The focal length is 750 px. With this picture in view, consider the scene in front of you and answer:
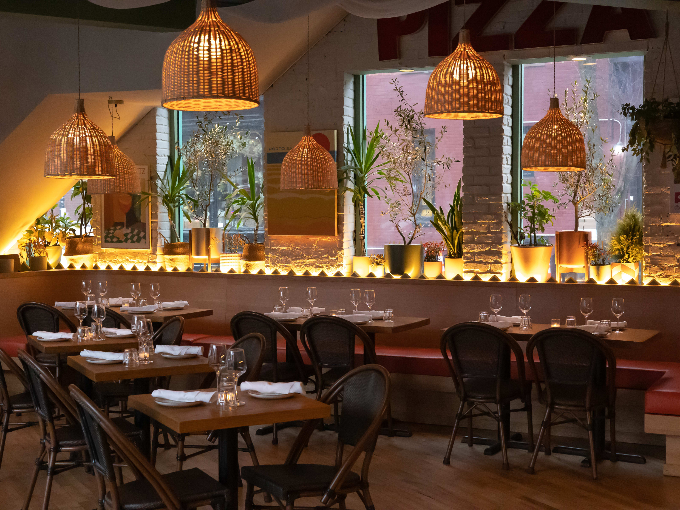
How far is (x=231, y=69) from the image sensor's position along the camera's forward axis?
309cm

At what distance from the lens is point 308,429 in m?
3.22

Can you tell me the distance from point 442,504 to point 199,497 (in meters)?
1.61

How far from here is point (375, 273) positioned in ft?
23.0

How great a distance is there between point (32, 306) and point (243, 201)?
242cm

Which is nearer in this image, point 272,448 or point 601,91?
point 272,448

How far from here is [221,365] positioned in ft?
10.0

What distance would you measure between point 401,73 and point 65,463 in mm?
4622

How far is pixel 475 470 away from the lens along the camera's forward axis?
4.62m

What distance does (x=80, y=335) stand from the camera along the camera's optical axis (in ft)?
15.8

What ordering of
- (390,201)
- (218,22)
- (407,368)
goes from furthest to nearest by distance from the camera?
1. (390,201)
2. (407,368)
3. (218,22)

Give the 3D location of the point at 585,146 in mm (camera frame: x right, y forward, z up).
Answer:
(2068, 6316, 912)

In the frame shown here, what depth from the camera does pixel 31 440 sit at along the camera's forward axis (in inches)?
214

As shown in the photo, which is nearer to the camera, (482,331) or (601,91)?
(482,331)

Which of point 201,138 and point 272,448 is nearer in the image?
point 272,448

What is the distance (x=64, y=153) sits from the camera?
15.3 feet

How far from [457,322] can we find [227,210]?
9.26 ft

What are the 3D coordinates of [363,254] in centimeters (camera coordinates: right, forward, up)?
(23, 738, 0)

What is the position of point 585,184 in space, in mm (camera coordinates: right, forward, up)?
(2086, 6375, 603)

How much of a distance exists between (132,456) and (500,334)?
8.26ft

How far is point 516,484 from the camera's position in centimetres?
434

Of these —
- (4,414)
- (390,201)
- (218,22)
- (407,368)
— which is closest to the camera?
(218,22)

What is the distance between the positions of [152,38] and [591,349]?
15.2 ft
